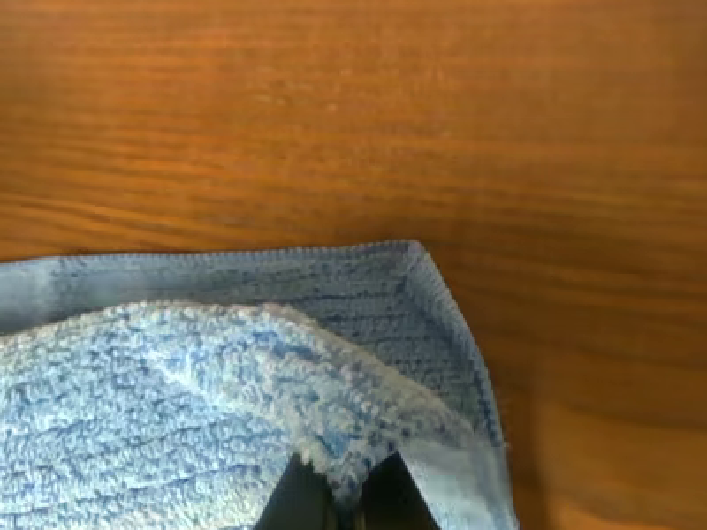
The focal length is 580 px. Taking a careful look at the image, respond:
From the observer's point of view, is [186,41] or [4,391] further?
[186,41]

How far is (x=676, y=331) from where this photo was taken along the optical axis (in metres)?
0.16

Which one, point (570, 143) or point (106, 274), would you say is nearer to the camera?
point (570, 143)

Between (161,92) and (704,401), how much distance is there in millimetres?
207

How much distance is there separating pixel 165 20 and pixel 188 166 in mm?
69

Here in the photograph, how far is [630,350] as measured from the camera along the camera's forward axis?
16.1 centimetres

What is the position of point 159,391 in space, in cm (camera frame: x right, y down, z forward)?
(-5.5, 3.6, 16.1)

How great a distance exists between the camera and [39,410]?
16.5 centimetres

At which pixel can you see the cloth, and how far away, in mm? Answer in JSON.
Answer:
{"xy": [78, 416], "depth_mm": 164}

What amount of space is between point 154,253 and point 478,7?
0.468ft

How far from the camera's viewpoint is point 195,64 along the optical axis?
21.9 centimetres

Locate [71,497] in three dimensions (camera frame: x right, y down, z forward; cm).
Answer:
(-8.0, 6.6, 16.1)

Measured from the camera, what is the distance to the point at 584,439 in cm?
15.8

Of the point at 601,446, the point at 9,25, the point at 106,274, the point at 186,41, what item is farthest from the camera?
the point at 9,25

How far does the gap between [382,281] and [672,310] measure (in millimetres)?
82

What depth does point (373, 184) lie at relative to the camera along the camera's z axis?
190mm

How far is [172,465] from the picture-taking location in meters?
0.16

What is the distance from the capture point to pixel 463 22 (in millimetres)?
199
